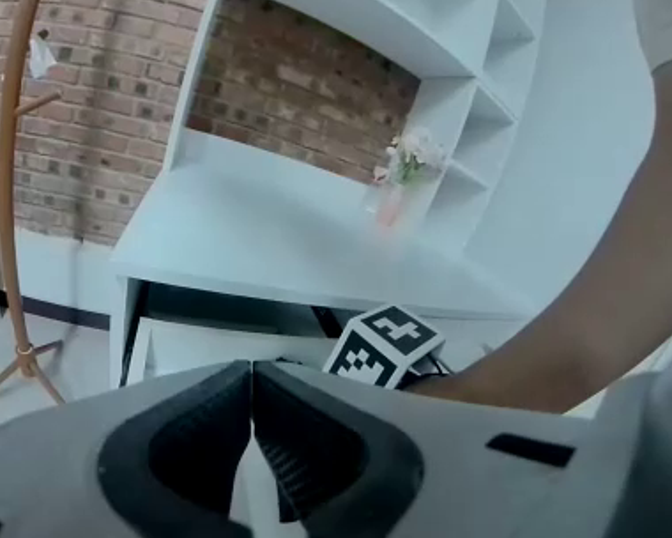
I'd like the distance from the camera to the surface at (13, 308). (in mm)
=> 309
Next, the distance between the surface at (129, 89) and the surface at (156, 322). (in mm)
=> 696
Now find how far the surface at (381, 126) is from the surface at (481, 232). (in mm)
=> 571
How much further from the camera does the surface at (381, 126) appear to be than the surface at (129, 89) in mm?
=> 438
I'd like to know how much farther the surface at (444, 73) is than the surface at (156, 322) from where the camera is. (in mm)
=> 431
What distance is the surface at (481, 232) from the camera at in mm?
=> 1076
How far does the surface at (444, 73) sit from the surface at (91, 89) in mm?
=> 1053
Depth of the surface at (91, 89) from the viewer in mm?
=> 429
